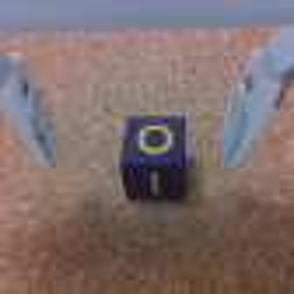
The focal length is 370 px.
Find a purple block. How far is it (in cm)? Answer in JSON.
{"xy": [155, 159], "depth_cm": 18.5}
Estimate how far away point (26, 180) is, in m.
0.23
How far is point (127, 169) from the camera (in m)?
0.19
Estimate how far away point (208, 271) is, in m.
0.18
